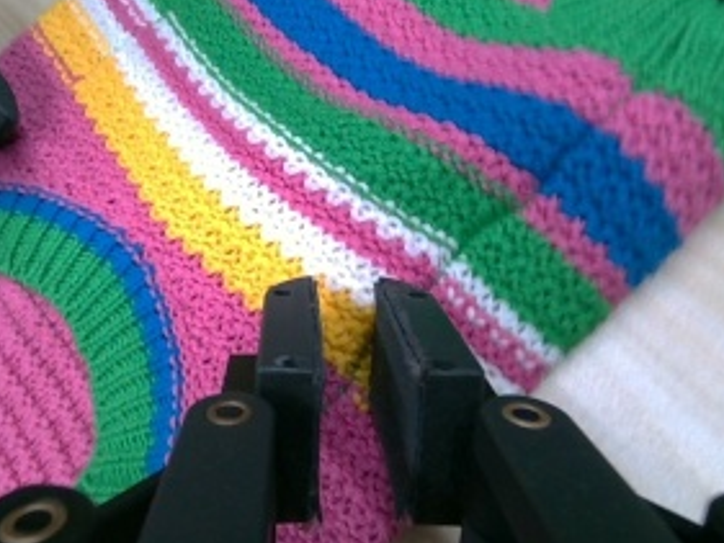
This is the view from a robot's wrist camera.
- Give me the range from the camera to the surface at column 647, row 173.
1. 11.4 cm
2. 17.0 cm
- 1. 11.4 cm
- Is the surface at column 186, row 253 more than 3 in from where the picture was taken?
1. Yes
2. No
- 1. Yes
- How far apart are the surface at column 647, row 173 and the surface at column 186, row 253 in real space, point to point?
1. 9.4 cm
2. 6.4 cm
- 1. 9.4 cm
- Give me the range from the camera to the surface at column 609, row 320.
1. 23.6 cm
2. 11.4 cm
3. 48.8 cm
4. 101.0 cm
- 2. 11.4 cm
